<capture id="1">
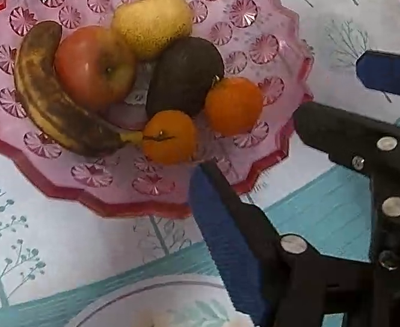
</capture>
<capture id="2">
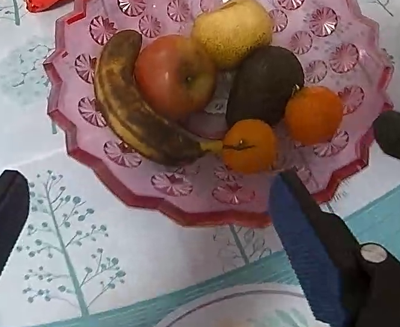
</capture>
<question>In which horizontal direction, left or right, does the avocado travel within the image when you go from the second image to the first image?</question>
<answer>left</answer>
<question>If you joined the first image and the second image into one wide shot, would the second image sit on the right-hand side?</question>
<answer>no</answer>
